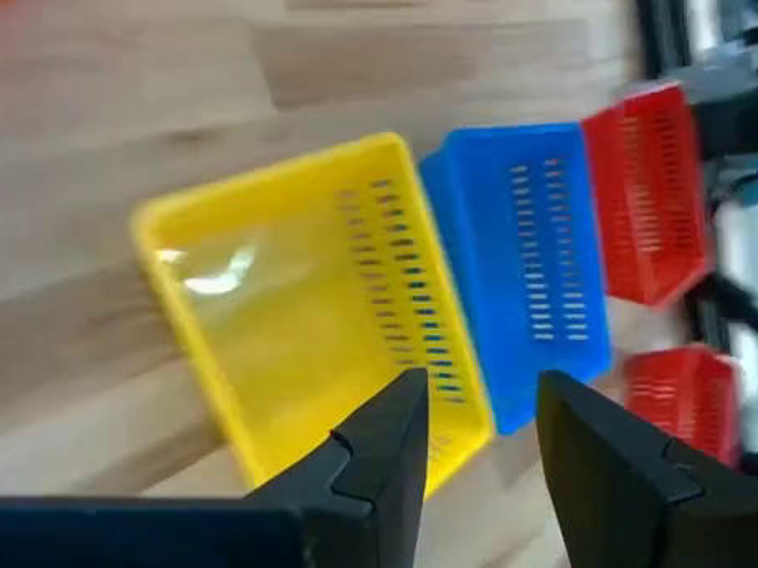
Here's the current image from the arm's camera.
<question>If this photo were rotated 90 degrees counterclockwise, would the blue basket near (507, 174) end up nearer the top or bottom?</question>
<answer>top</answer>
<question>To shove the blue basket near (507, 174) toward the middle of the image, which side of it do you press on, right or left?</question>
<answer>right</answer>
